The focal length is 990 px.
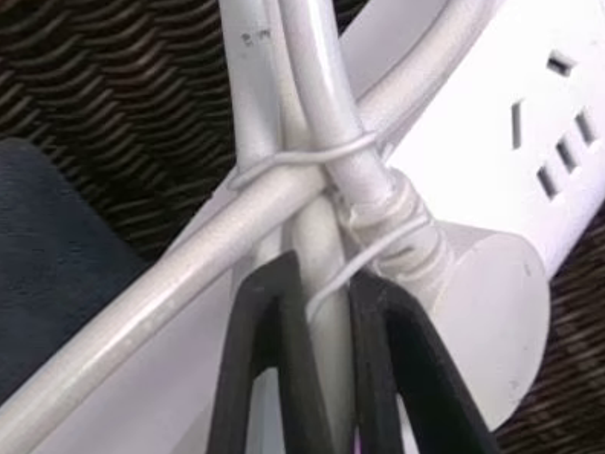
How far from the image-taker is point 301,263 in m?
0.152

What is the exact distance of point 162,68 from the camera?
10.95 inches

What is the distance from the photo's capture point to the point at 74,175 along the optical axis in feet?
0.995

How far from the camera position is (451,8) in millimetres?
171

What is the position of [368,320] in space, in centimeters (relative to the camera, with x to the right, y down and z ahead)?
(0.9, 1.3, 14.1)

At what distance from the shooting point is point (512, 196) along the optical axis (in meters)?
0.185

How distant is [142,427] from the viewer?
0.150 m

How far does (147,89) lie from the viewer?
0.924ft

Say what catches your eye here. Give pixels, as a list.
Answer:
- cord [312, 158]

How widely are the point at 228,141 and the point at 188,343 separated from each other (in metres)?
0.173

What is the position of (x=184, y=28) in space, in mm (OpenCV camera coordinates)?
(-32, -52, 268)

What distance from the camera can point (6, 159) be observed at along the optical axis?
0.845ft
